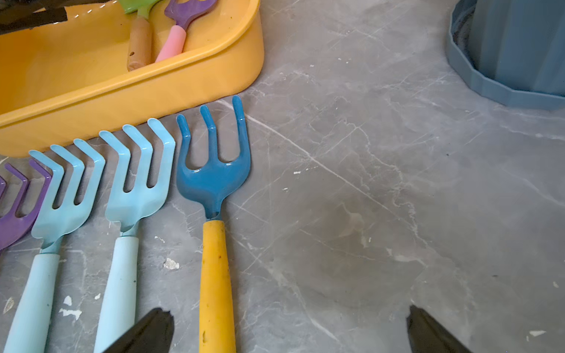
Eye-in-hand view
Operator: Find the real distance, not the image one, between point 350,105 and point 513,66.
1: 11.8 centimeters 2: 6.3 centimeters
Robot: 1
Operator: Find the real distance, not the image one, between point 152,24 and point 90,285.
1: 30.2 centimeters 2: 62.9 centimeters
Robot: 1
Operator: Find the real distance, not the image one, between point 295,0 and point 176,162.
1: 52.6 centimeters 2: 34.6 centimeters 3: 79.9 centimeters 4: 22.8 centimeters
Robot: 4
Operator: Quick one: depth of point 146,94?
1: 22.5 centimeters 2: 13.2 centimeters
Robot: 1
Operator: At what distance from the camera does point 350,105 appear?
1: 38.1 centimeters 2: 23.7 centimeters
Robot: 2
